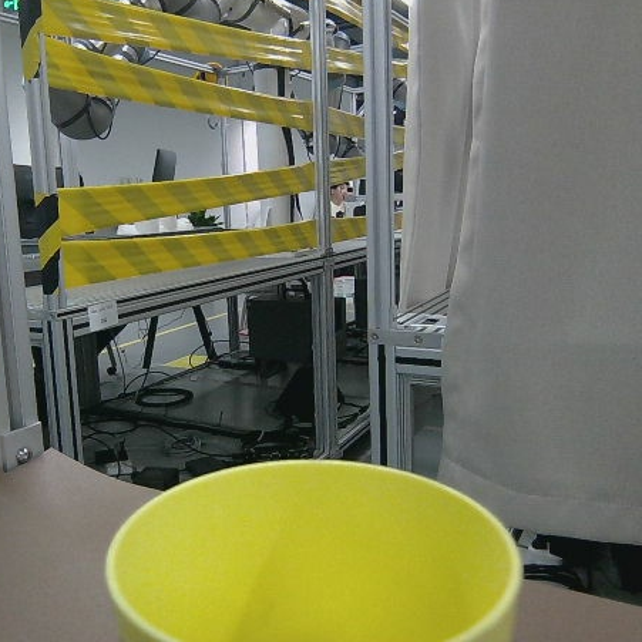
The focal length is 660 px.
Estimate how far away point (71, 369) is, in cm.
123.7
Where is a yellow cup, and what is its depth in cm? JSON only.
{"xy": [311, 557], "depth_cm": 14.8}
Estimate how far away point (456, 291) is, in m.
0.84
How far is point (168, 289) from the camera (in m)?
1.48
